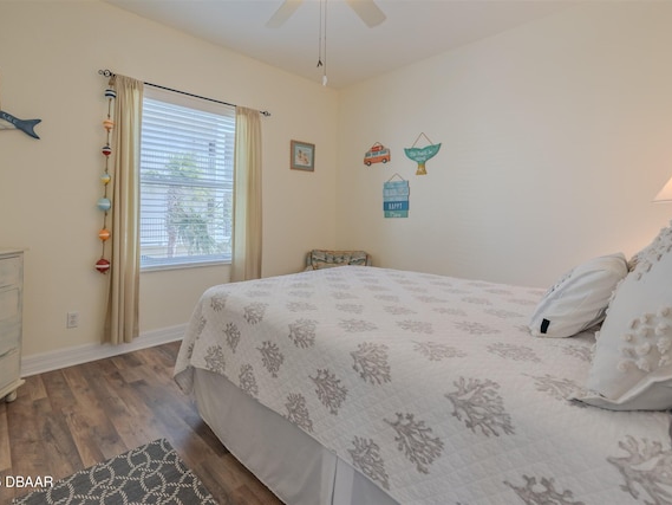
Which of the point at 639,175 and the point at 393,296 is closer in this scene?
the point at 393,296

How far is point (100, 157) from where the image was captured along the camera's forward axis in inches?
99.8

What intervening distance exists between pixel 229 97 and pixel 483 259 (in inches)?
109

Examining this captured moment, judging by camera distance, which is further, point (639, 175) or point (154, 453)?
point (639, 175)

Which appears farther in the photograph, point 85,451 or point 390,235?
point 390,235

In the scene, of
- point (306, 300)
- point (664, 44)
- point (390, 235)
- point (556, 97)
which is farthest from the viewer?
point (390, 235)

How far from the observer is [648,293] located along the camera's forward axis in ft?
2.37

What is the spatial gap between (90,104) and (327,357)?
2645mm

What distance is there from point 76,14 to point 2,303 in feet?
6.64

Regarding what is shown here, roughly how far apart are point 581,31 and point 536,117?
1.95 feet

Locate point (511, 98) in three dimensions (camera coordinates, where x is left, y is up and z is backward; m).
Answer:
(-1.43, 1.25, -2.77)

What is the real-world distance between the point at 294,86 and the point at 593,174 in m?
2.91

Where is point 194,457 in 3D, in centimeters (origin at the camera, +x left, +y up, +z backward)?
(65, -94, -156)

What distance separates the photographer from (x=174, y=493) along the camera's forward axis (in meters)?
1.34

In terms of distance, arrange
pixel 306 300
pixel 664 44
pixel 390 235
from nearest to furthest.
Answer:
1. pixel 306 300
2. pixel 664 44
3. pixel 390 235

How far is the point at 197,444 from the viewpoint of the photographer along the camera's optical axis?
1.64 metres

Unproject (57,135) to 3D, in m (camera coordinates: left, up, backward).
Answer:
(1.94, 0.82, -2.36)

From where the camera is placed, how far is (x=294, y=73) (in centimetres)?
367

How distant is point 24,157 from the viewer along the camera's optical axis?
2252mm

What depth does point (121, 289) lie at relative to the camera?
2589 millimetres

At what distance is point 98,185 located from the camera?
8.33ft

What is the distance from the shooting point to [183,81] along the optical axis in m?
2.91

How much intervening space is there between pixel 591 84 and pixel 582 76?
0.29ft
